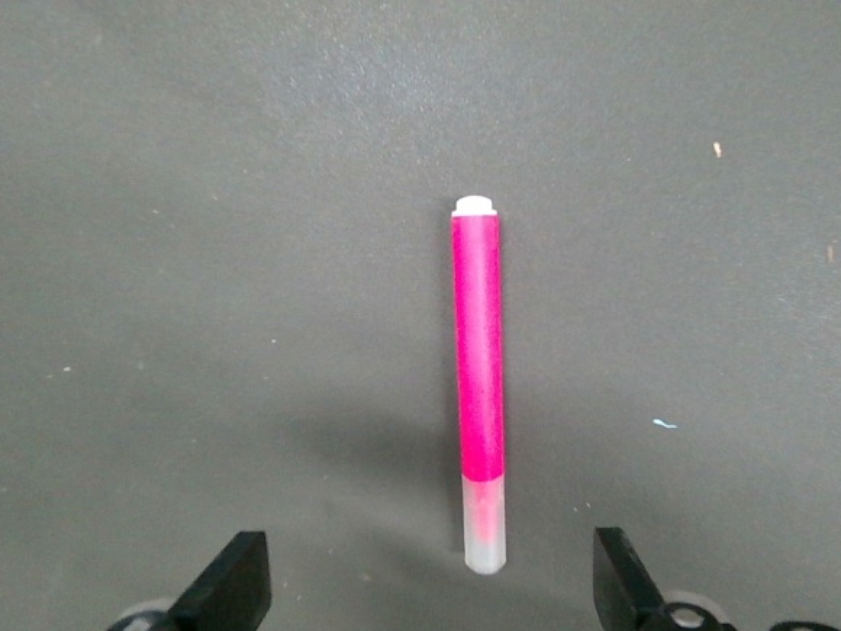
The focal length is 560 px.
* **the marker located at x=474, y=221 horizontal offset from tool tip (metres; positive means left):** -0.012
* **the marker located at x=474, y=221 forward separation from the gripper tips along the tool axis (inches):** 1.1
